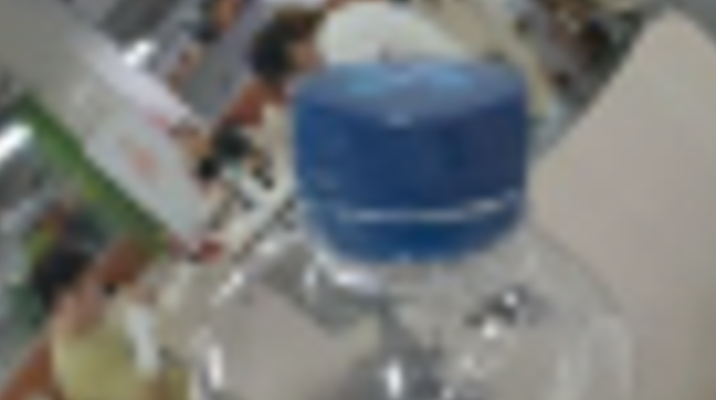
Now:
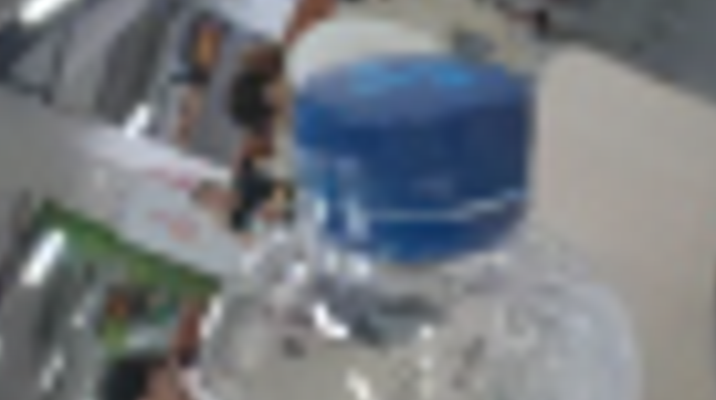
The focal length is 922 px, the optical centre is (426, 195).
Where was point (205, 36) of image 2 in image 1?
out of view
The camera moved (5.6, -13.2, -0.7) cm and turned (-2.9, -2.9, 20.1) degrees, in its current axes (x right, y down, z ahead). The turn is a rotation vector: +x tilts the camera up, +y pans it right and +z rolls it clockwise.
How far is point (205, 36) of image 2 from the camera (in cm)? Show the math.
Same point in image 1: out of view, so can't triangulate
Depth by eye ≈ 655.3 cm
